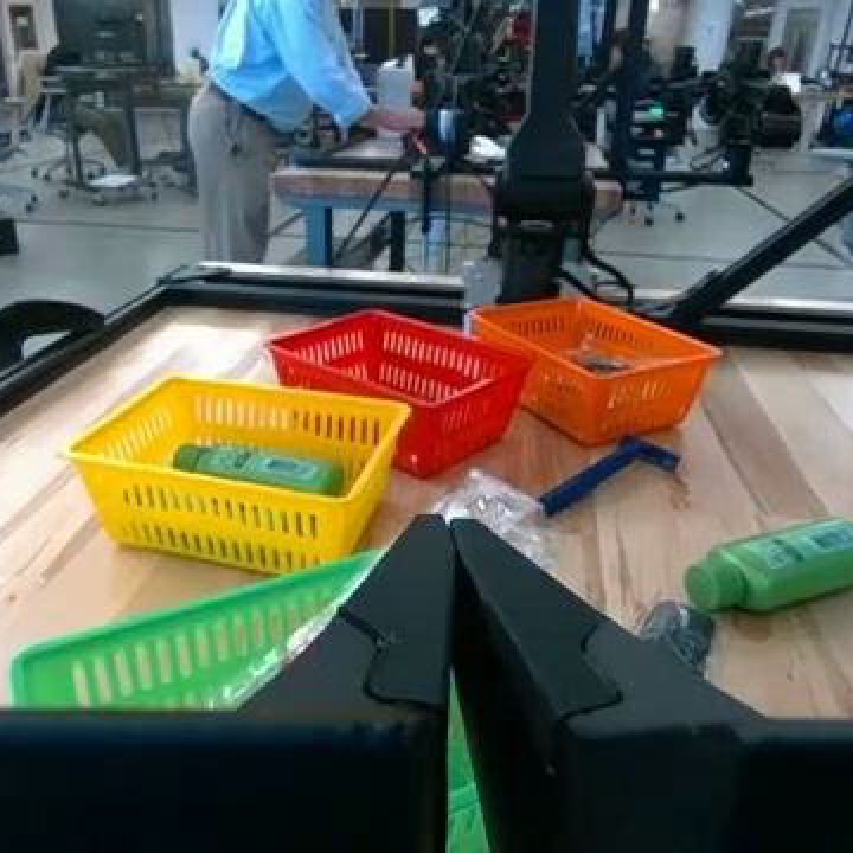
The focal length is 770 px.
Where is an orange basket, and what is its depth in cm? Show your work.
Position in the image: (636, 401)
Edge pixels: (474, 326), (687, 411)
Apparent size = √((687 − 474)² + (411 − 326)²) = 229 px
Actual size ≈ 16.3 cm
Depth = focal length × actual size / apparent size = 770 × 16.3 / 229 = 54.8 cm
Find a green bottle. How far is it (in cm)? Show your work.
Position in the image: (761, 572)
Edge pixels: (776, 533), (792, 602)
Apparent size = √((792 − 776)² + (602 − 533)²) = 71 px
Actual size ≈ 3.3 cm
Depth = focal length × actual size / apparent size = 770 × 3.3 / 71 = 35.8 cm
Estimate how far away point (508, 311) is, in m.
0.603
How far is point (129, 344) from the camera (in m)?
0.694
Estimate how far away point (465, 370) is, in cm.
53.7
